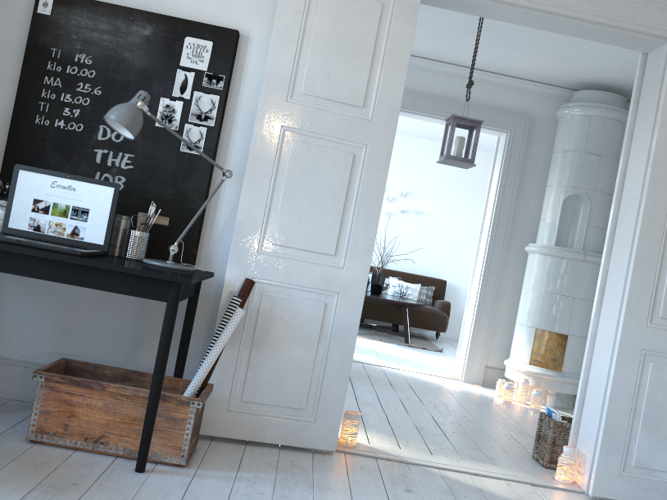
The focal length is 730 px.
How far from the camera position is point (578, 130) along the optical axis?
6143mm

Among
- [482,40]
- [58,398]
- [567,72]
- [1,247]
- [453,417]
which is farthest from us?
[567,72]

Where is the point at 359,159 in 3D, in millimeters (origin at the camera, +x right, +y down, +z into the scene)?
(124, -432, 3459)

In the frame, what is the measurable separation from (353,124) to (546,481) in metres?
2.04

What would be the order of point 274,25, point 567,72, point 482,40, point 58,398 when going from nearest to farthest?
point 58,398, point 274,25, point 482,40, point 567,72

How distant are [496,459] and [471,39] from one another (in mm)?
3326

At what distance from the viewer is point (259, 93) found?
3530 millimetres

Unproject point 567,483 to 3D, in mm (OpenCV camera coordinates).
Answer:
(1196, 1192, 3687)

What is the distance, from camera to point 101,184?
3.13 m

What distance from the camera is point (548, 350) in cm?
605

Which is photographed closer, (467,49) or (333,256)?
(333,256)

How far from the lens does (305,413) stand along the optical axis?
346 cm

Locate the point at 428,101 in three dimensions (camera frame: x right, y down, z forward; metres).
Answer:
(0.86, -1.35, 6.55)

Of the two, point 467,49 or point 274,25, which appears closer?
point 274,25

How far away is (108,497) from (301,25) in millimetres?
2164

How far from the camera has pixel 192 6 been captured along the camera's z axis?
11.5 feet

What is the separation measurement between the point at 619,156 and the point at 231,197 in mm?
3967

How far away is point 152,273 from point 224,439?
1062 millimetres

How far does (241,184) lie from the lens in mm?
3530

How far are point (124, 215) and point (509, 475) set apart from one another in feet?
7.42

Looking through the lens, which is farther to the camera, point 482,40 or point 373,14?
point 482,40

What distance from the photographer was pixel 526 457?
4.15 m

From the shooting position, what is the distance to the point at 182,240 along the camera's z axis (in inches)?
136
